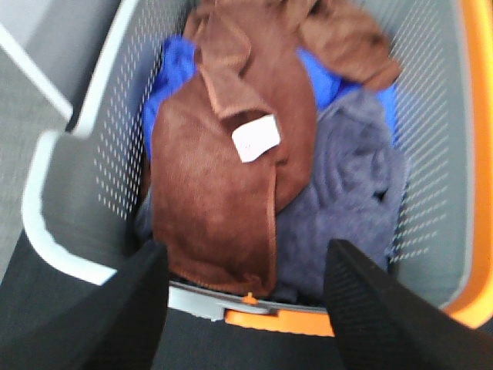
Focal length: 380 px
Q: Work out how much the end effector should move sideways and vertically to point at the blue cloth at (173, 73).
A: Left: 6.6 centimetres, then up: 2.6 centimetres
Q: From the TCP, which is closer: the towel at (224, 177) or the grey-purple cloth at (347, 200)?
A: The towel
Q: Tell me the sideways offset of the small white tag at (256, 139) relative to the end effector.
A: Right: 1.1 centimetres
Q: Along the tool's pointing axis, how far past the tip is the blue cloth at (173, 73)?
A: 28.3 centimetres
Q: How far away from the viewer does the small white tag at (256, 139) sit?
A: 29.0 centimetres
